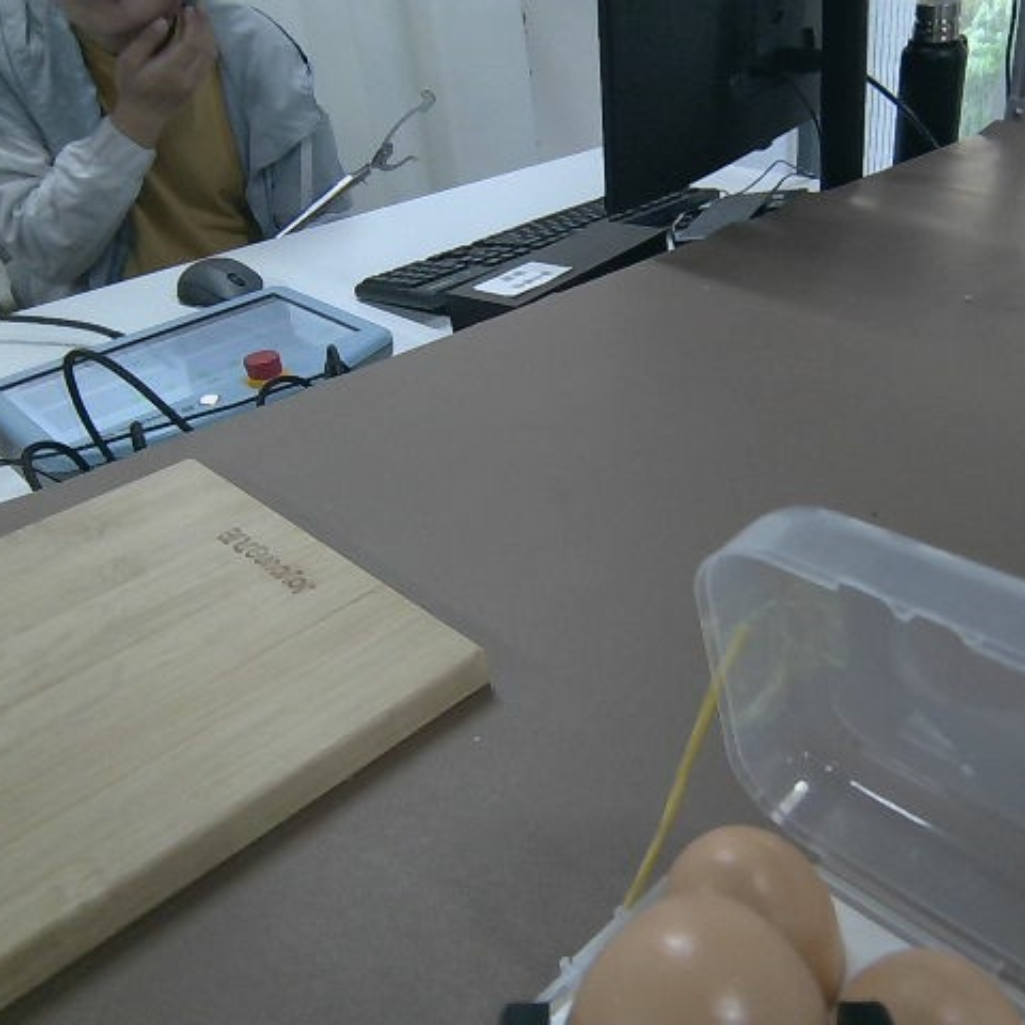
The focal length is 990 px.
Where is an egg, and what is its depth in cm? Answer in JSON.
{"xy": [754, 865], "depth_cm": 22.2}
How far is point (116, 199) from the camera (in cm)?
128.6
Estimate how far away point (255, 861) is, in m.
0.307
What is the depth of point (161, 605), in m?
0.398
